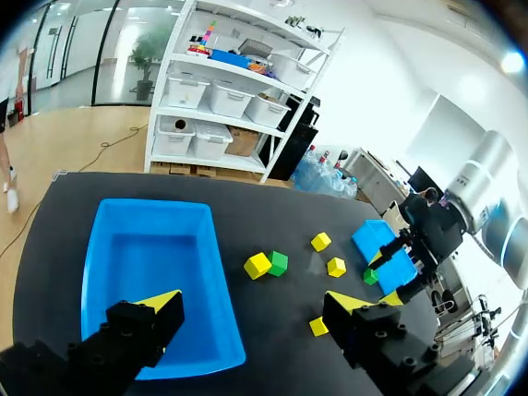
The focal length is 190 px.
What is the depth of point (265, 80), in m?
1.116
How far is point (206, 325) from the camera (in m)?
0.237
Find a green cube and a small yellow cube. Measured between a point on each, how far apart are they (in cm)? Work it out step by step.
Green cube: pixel (279, 260), depth ≈ 33.5 cm
Small yellow cube: pixel (337, 267), depth ≈ 38.2 cm
Offset across the image ≈ 13.8 cm
Depth offset = 38.2 - 33.5 = 4.7 cm
Distance = √(offset across the image² + depth offset²) = √(13.8² + 4.7²) = 14.6 cm
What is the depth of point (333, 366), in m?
0.253
